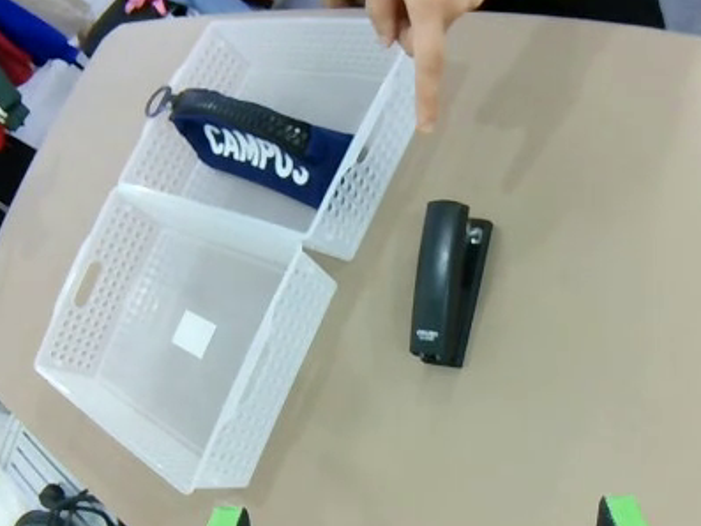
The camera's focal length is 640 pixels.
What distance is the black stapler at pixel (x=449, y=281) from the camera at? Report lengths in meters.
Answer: The depth is 0.445 m.
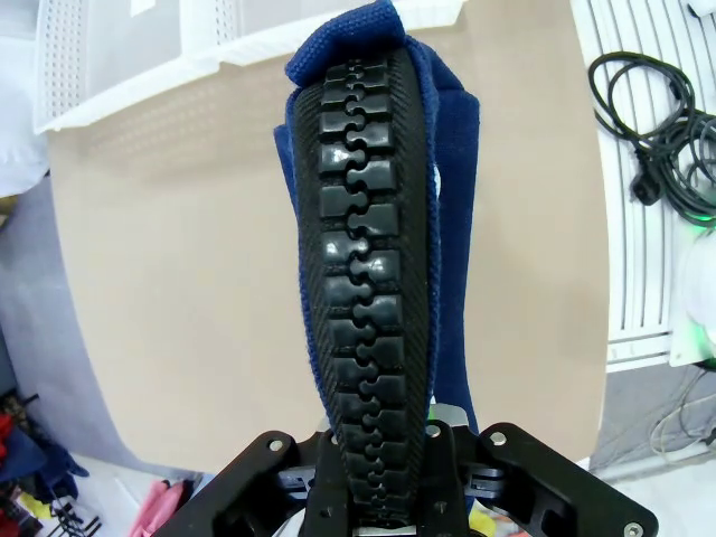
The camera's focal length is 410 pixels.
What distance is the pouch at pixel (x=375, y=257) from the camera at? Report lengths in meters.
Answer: The depth is 0.065 m.
